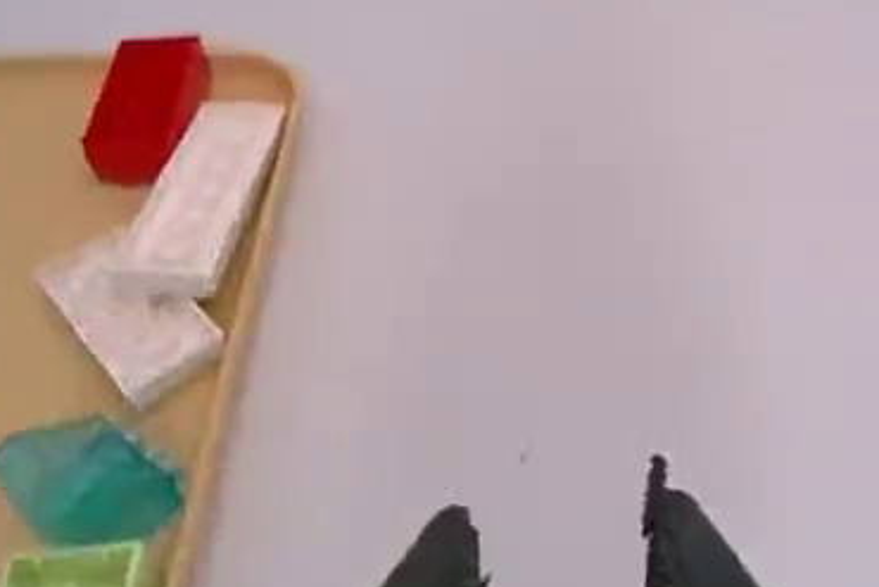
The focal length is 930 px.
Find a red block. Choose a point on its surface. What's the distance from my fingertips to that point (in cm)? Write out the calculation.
Where the fingertips would meet: pixel (564, 547), depth ≈ 9.5 cm
Red block: pixel (155, 84), depth ≈ 35.3 cm
Forward = object depth - fingertip depth = 35.3 - 9.5 = 25.8 cm
Right of the fingertips ≈ -15.5 cm
Down from the fingertips ≈ -8.3 cm
Straight-line distance = √(forward² + right² + down²) = √(25.8² + (-15.5)² + (-8.3)²) = 31.2 cm
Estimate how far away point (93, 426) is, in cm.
25.4
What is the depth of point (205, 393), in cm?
28.2
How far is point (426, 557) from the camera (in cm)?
7.9
